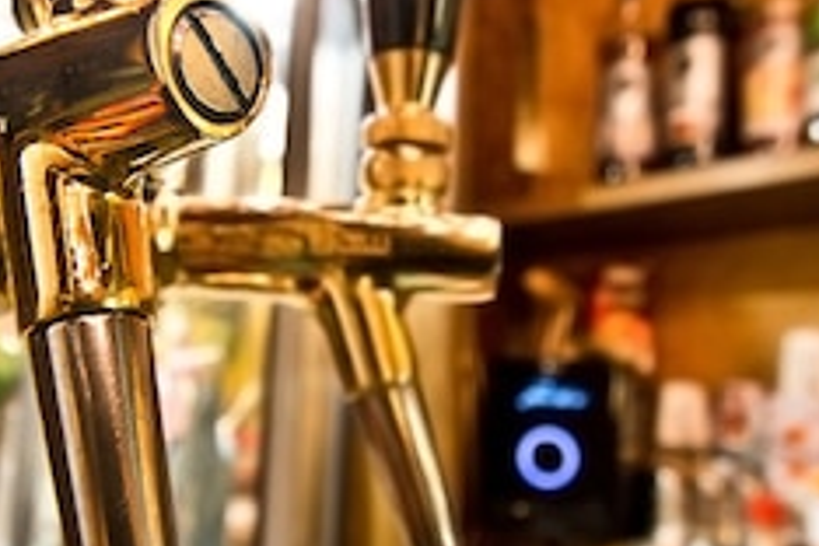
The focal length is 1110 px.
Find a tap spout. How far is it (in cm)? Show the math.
Pixel: (351, 309)
Edges: (260, 201), (460, 540)
Size in the image = √((460 − 260)² + (540 − 201)²) = 394 px
Real size ≈ 10.5 cm
Distance = focal length × real size ÷ size in the image = 1110 × 10.5 ÷ 394 = 29.6 cm
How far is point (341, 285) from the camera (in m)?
0.295
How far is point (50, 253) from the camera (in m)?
0.195
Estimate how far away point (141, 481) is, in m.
0.187
